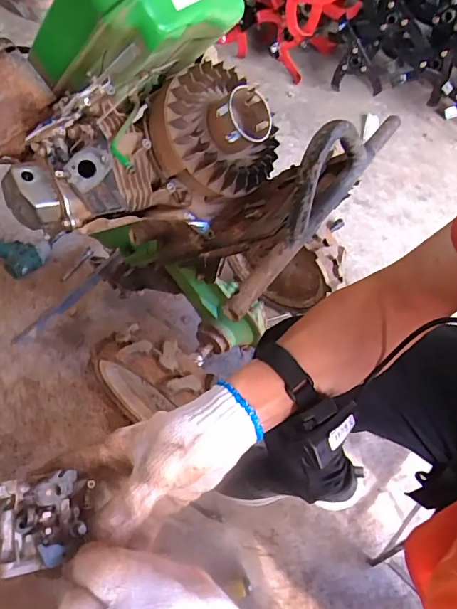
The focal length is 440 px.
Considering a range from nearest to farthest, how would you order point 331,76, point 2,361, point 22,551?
point 22,551, point 2,361, point 331,76

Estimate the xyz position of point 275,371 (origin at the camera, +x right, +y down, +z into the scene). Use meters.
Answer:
(0.042, 0.059, 0.394)

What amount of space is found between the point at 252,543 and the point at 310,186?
65.3cm

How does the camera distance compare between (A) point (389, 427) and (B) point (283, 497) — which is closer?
(A) point (389, 427)

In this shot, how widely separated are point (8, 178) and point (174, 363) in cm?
34.6

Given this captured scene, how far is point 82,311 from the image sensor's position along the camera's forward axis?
1143 mm

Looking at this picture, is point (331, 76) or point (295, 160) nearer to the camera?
point (295, 160)

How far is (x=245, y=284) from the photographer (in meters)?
0.441

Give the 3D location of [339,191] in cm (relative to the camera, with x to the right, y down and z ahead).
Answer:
(13.2, -13.6, 53.1)

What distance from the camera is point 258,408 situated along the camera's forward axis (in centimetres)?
38.4

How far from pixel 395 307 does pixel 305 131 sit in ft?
4.606

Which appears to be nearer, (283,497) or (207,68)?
(207,68)

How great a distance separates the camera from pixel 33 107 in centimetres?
53.3

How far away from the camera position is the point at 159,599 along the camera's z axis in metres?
0.245

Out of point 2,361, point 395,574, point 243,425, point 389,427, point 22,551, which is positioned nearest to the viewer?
point 22,551

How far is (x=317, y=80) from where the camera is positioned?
6.032 ft

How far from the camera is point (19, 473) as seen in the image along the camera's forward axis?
0.930 meters

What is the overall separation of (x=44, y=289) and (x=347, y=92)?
131.7 centimetres

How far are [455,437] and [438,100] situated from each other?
154.5cm

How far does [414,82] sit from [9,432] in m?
1.841

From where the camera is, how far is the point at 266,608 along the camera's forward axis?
2.429ft

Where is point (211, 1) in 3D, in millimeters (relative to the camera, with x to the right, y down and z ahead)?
(-18, -327, 477)

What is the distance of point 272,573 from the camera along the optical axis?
0.777 meters
